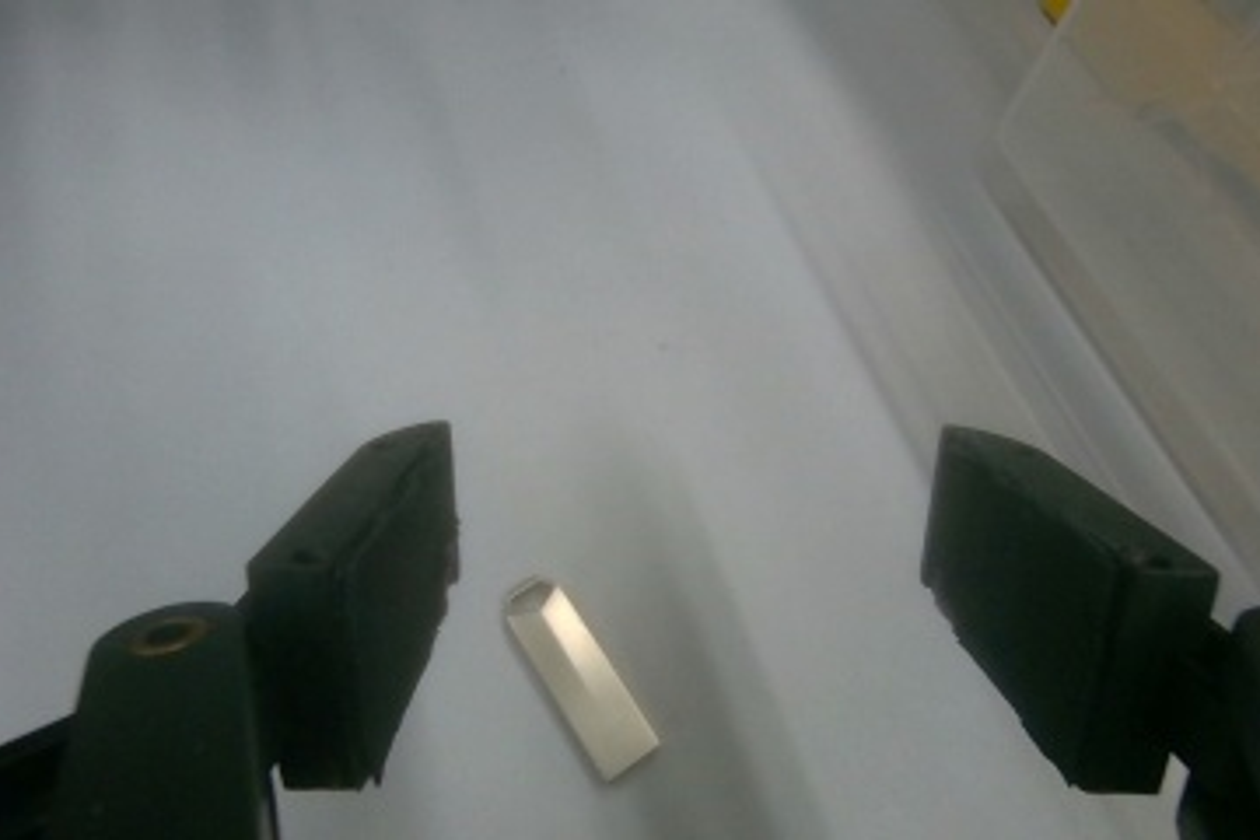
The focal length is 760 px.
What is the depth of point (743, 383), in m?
0.17
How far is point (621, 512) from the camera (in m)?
0.16
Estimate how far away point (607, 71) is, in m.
0.21
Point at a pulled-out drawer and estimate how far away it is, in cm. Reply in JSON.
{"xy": [1177, 264], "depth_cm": 20.1}
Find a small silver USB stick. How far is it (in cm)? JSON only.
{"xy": [579, 677], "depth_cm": 14.3}
